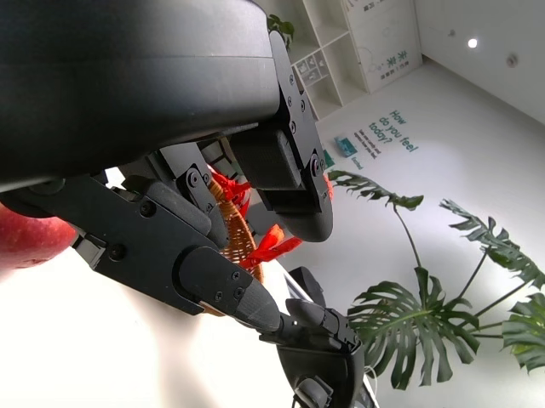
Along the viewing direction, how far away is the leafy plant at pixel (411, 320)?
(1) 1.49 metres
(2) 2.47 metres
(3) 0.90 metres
(1) 1.49 metres
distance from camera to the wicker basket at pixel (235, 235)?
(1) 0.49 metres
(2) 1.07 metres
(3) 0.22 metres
(1) 0.49 metres
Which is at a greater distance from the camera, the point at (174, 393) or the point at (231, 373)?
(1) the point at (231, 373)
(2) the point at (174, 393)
(1) the point at (231, 373)
